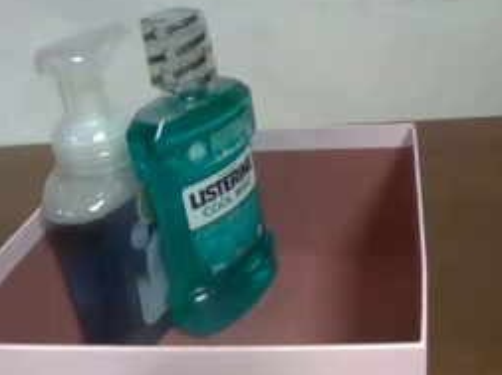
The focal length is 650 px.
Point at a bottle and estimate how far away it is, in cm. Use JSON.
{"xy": [191, 131], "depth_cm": 31.4}
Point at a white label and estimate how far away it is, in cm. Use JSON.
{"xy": [213, 197], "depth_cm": 33.5}
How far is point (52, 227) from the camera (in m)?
0.316
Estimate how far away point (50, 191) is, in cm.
31.8
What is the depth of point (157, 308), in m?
0.350
